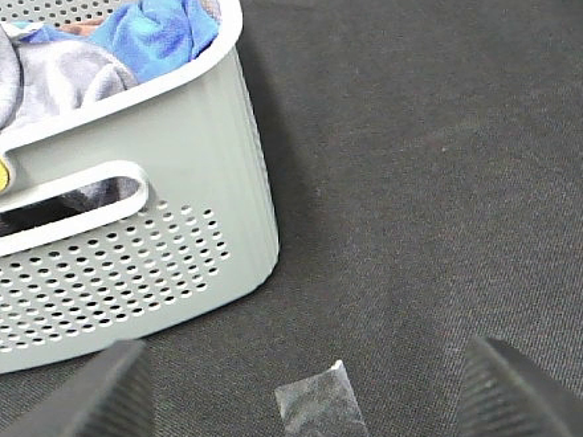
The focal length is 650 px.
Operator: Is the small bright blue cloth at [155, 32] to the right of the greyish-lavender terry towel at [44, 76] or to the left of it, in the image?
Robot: Right
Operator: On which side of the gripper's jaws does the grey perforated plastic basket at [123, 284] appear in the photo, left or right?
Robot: Left
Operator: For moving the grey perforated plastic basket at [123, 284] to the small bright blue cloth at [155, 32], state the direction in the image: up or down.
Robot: Up
